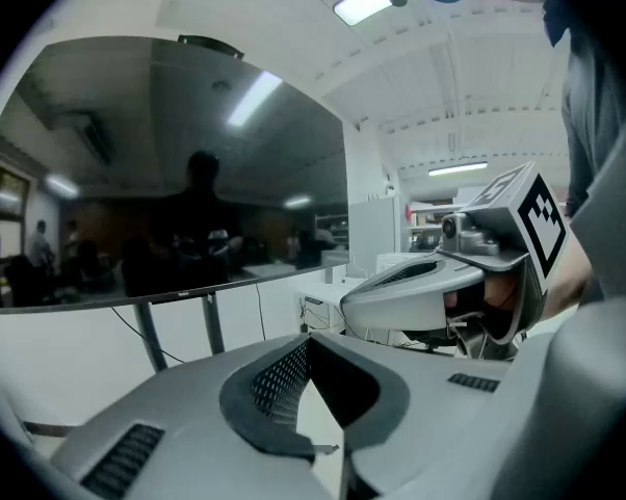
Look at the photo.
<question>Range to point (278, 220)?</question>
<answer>447 mm</answer>
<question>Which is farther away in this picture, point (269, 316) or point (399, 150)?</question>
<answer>point (399, 150)</answer>
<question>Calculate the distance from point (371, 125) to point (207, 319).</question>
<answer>2736 mm</answer>
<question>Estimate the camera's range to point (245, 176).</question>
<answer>372 mm</answer>
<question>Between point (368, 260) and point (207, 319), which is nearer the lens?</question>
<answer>point (207, 319)</answer>
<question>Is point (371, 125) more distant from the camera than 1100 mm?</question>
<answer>yes</answer>
